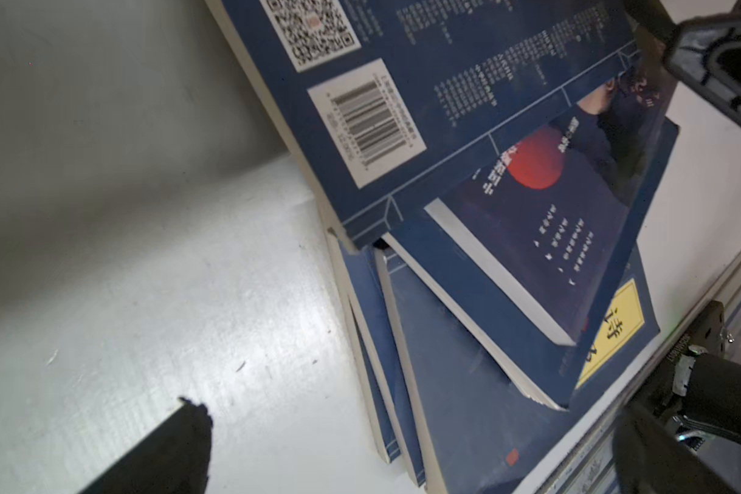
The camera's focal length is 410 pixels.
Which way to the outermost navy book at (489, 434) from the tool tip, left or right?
right

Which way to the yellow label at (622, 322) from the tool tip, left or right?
right

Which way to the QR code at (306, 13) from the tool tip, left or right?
left

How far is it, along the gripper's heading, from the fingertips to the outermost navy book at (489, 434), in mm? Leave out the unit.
62

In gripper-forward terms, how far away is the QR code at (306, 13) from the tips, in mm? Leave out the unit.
68

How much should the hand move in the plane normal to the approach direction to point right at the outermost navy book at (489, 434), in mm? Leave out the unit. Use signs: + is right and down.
(36, 93)

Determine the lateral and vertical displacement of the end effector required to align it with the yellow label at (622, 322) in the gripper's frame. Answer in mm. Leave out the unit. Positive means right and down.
(132, 93)

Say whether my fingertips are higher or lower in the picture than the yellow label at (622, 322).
lower

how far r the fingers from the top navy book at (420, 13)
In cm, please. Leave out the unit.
12.0

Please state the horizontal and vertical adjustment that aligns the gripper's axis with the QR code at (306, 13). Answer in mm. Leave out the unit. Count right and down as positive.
(-31, -79)

